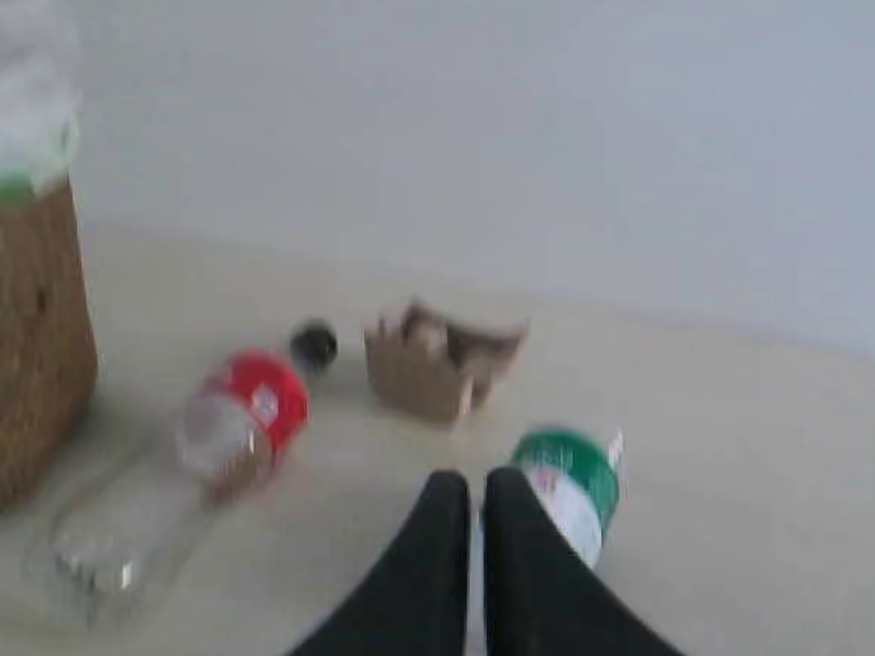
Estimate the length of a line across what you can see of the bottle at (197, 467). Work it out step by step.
Physical span ≈ 24.4 cm
Edges: (56, 597), (334, 341)
Span in pixels = √((334 − 56)² + (597 − 341)²) = 378 px
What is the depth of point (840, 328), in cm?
65.1
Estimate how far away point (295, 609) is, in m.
0.36
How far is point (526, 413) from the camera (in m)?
0.53
